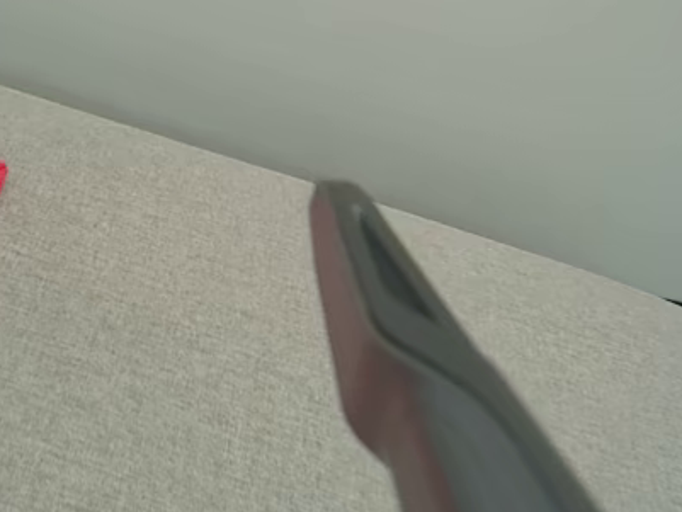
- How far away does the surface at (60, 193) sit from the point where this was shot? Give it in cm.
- roughly 36.1 centimetres
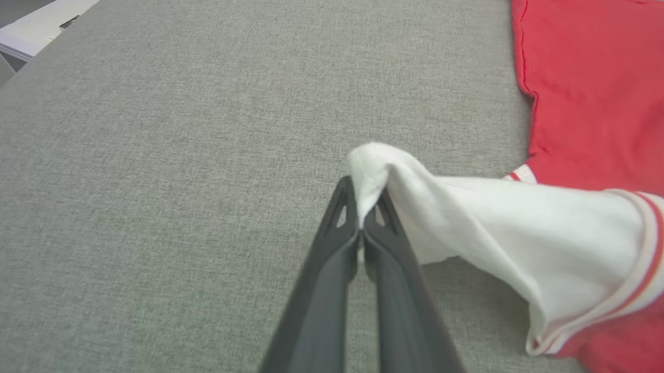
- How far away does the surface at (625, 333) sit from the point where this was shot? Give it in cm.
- roughly 12.8 centimetres
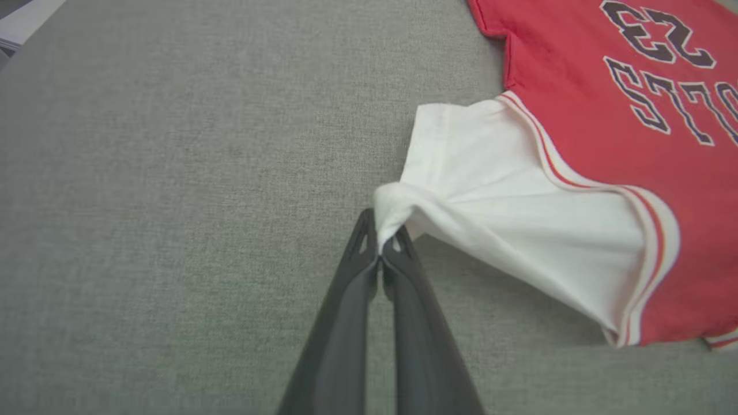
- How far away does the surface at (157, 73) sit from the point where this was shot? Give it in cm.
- roughly 17.3 centimetres
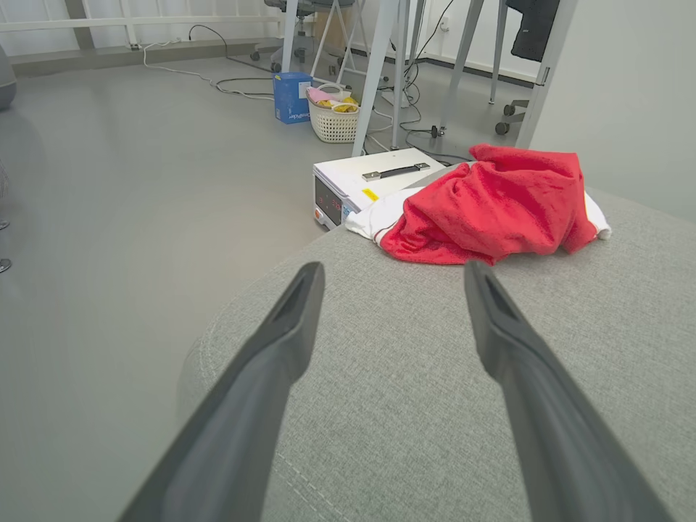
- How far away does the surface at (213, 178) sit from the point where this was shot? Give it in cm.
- roughly 123.8 centimetres
